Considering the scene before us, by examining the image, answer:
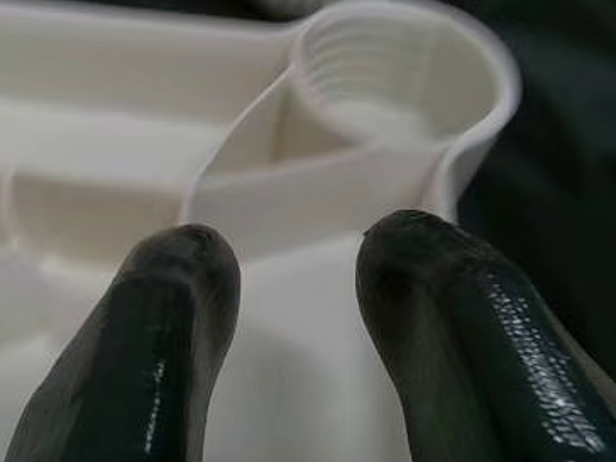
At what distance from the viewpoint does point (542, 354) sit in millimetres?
66

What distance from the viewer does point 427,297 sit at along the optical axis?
3.07 inches

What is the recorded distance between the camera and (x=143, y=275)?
2.94 inches

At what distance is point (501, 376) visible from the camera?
6.4 centimetres

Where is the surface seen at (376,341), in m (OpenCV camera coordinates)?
(0.009, 0.015, 0.100)

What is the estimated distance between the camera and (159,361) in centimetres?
6.3

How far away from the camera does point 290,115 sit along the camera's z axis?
0.16m

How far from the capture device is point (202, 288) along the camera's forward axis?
0.08m

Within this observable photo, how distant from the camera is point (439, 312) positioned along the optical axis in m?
0.07

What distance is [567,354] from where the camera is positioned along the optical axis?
0.07 metres
